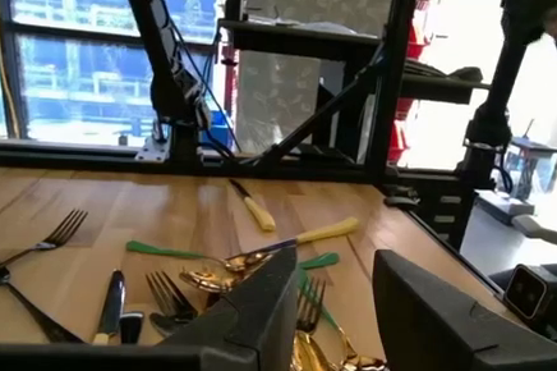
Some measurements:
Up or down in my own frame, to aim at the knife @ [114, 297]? Down.
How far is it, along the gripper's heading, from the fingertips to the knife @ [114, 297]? 23.7 cm.
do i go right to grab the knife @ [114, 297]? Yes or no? No.
